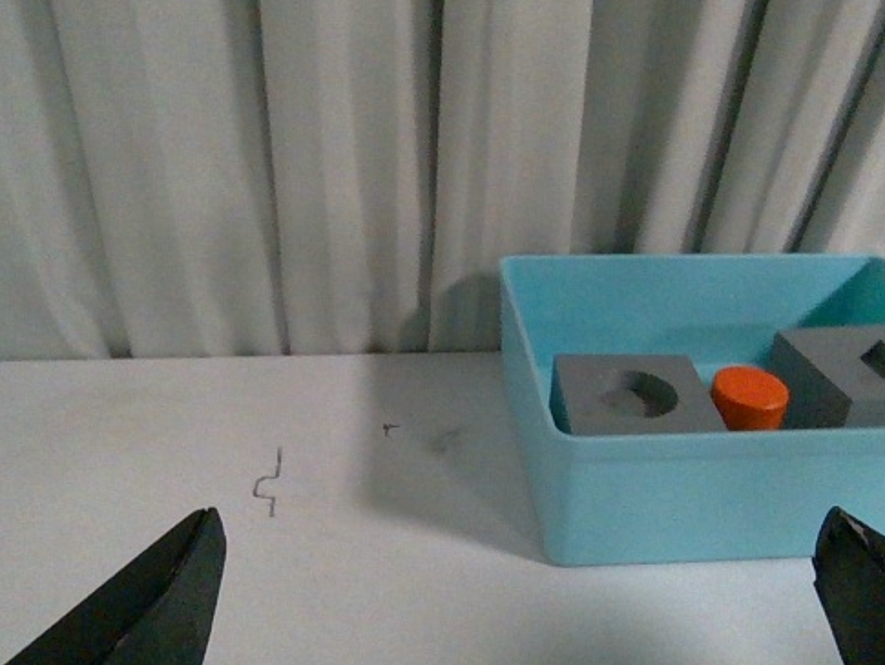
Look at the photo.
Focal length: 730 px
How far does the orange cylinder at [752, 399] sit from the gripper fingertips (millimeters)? About 408 millimeters.
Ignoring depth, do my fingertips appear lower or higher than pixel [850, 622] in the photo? In the photo, the fingertips appear higher than pixel [850, 622].
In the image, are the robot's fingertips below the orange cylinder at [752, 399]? Yes.
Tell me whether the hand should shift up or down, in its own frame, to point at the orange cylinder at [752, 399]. It's down.
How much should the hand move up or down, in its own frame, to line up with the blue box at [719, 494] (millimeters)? Go 192 millimeters down.
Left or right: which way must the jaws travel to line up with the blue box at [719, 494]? Looks like right.
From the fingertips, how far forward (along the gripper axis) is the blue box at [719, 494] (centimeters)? Roughly 23.1 centimeters.
